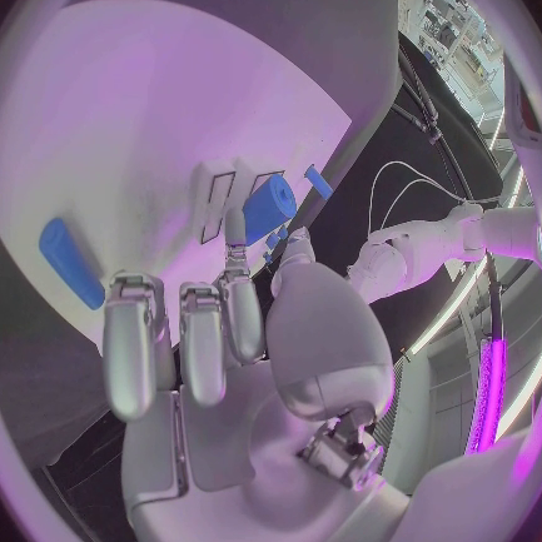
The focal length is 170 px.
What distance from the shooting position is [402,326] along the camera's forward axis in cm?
92.7

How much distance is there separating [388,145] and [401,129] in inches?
3.02

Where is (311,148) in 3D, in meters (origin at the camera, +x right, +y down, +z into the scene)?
(0.051, -0.123, 0.189)

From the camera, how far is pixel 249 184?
0.116 metres

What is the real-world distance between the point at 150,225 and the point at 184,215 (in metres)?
0.026

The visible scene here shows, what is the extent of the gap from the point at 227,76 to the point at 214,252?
0.142 metres

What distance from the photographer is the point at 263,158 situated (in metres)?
0.133

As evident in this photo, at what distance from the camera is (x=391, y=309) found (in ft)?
3.108

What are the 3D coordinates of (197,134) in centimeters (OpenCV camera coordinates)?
(-3.8, -5.7, 7.3)

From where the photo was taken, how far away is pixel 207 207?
10.3 cm

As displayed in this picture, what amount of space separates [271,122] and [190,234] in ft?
0.307

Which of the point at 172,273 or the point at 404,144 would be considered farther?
the point at 404,144

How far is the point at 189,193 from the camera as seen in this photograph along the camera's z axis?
9.7 centimetres

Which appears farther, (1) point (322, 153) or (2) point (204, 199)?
(1) point (322, 153)

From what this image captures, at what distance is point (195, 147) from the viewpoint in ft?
0.255

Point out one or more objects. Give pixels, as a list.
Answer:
- blue cylinder (268, 208)

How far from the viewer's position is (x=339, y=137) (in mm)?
240

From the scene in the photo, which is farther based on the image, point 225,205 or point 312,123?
point 312,123
